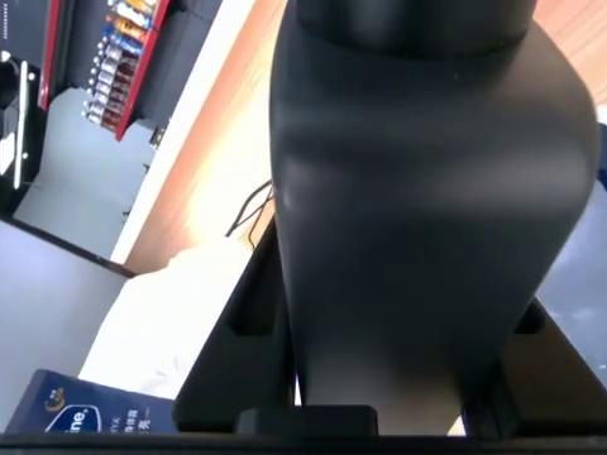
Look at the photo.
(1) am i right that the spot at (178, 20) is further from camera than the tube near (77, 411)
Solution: Yes
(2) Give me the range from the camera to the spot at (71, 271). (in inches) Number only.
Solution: 24.3
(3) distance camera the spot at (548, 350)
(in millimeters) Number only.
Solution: 75
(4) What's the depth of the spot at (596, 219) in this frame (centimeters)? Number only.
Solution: 11.4
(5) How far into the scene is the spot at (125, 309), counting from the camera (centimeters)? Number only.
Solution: 31.8
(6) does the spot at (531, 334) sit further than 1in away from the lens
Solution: Yes
